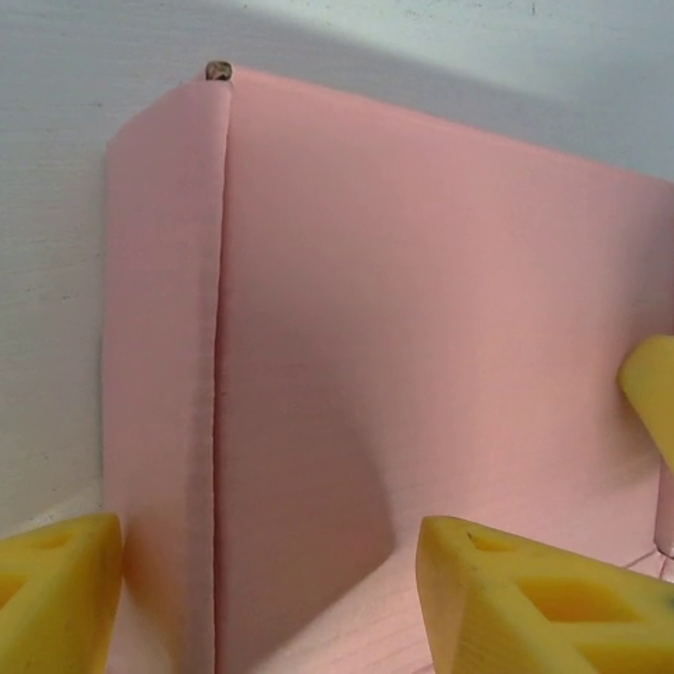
Along the tool axis, the box at (434, 323) sits beyond the tool tip by 2.7 centimetres.
To line the gripper up with the box at (434, 323), it should move 3.0 centimetres right and 2.8 centimetres up.
